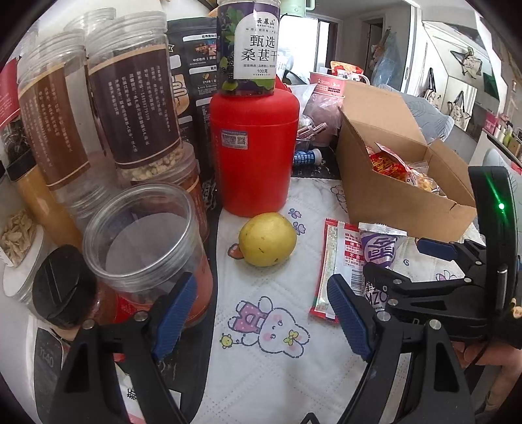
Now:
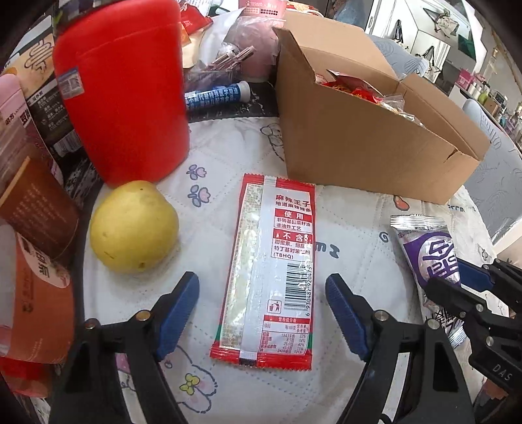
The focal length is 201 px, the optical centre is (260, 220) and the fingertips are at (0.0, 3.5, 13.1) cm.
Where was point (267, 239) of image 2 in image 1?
[341, 256]
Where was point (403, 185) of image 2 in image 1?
[422, 230]
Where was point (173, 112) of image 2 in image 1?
[287, 174]
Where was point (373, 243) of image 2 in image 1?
[399, 265]
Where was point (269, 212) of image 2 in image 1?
[342, 242]
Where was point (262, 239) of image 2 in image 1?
[338, 256]
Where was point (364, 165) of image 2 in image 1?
[396, 217]
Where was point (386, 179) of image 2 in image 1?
[410, 226]
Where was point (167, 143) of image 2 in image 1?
[281, 192]
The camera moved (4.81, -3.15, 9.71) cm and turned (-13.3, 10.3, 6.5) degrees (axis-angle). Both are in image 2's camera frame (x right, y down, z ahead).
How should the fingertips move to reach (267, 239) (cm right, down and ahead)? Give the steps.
Same point in image 1: (341, 256)
Lens distortion: too large to triangulate
Depth by eye ≈ 12.9 cm
Right of the camera = (x − centre x) × depth ÷ focal length = (267 − 260) × 12.9 ÷ 201 = 0.4 cm
Down from the camera = (y − centre y) × depth ÷ focal length = (239 − 220) × 12.9 ÷ 201 = 1.2 cm
Offset = (right, down, depth) − fingertips = (0.4, 1.2, 12.9) − (0.0, 3.5, 13.1) = (0.4, -2.3, -0.2) cm
Is that point where the fingertips would close? no
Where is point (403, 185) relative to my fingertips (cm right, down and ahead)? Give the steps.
Same point in image 1: (422, 230)
Lens distortion: too large to triangulate
Depth by eye ≈ 15.8 cm
Right of the camera ≈ 14.1 cm
Down from the camera ≈ -3.5 cm
Offset = (right, down, depth) − fingertips = (14.1, -3.5, 15.8) − (0.0, 3.5, 13.1) = (14.1, -7.0, 2.7) cm
Is that point where the fingertips would close? no
